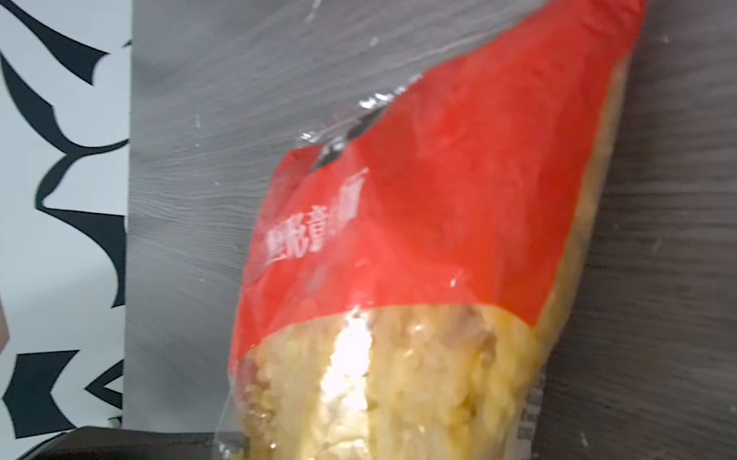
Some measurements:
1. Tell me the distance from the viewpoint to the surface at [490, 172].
9.9 centimeters.
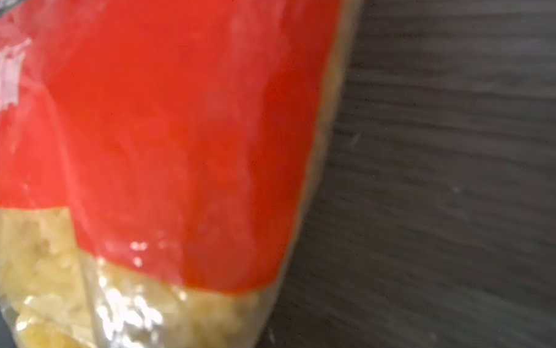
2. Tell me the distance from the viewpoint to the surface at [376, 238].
10.2 centimeters.
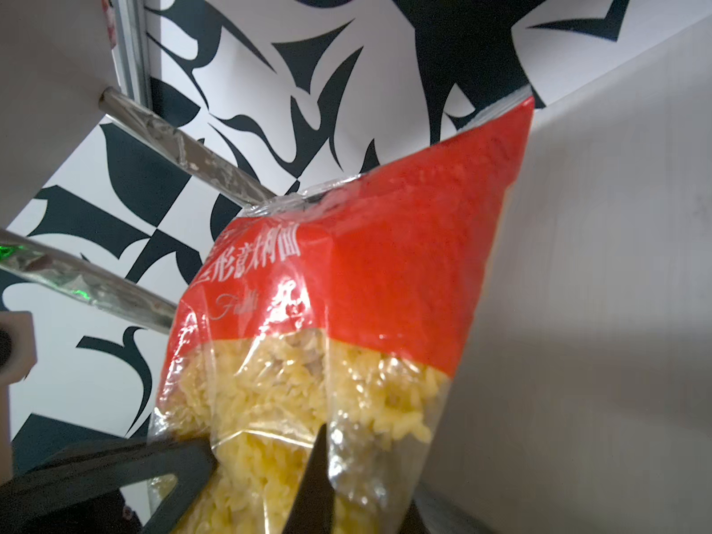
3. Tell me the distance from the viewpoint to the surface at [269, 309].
11.7 centimeters.
